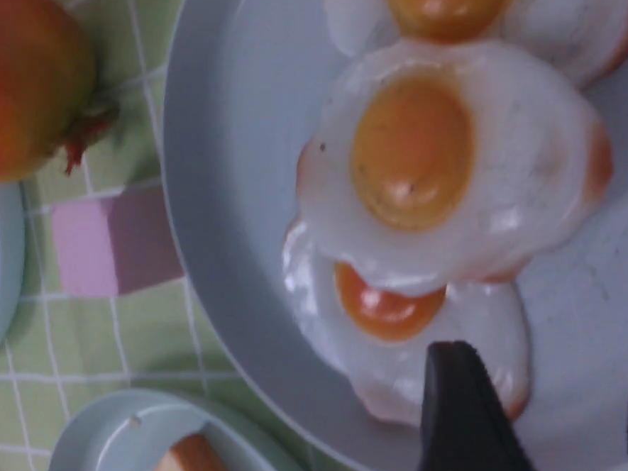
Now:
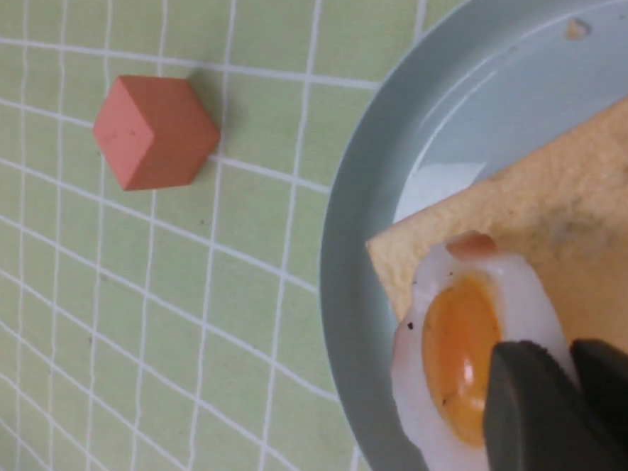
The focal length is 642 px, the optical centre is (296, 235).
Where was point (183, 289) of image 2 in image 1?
out of view
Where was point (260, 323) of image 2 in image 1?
out of view
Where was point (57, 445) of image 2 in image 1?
out of view
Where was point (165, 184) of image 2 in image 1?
out of view
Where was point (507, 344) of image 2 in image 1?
on the gripper
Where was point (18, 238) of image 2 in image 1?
out of view
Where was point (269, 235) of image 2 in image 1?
out of view
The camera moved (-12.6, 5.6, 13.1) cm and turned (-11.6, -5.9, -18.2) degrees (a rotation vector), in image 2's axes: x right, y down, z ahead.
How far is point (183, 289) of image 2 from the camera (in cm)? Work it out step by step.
Match in image 1: out of view, so can't triangulate
Depth by eye: about 32.1 cm
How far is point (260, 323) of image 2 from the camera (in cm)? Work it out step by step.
Match in image 1: out of view, so can't triangulate
Depth by eye: about 28.3 cm
